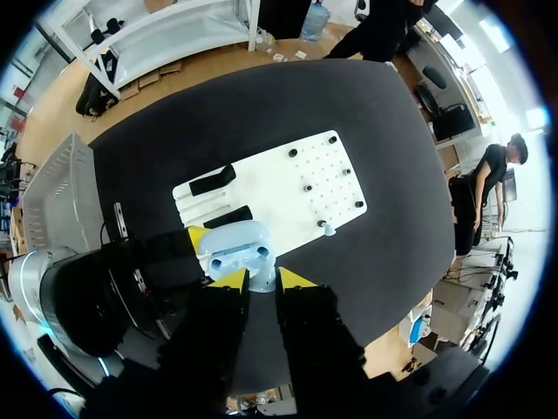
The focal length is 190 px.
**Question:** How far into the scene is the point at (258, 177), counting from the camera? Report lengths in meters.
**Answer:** 0.279 m.

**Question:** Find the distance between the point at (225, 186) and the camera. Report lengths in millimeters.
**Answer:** Looks like 271 mm.

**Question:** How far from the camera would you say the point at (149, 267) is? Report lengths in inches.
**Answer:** The camera is 9.8 in from the point at (149, 267).

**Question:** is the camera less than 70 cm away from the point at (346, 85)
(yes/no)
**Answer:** Yes.

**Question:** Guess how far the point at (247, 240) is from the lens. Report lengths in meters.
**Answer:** About 0.115 m.

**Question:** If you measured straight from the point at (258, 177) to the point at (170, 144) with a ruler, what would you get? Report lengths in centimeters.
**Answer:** Around 16.2 cm, point to point.

